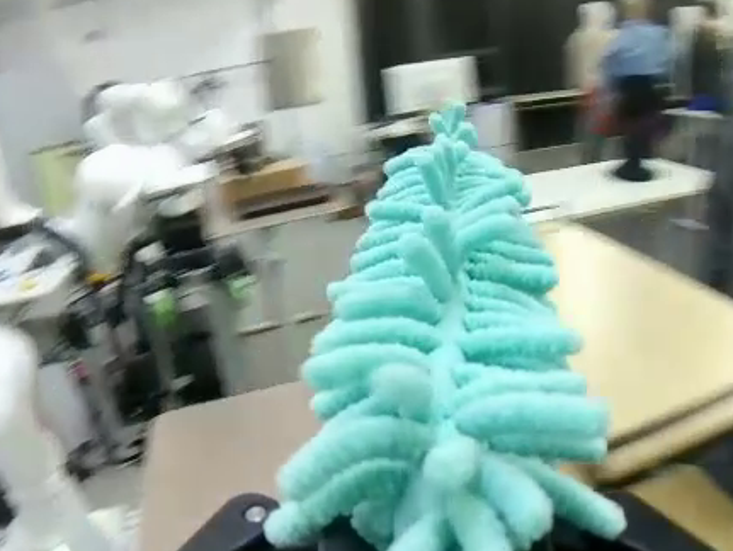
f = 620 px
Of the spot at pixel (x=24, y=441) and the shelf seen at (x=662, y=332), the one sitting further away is the spot at pixel (x=24, y=441).
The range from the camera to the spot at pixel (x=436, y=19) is 18 feet.
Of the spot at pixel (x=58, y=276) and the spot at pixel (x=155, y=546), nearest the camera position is the spot at pixel (x=155, y=546).
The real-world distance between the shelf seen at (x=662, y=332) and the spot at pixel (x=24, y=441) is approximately 3 feet.
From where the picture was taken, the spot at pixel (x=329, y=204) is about 7 feet away.
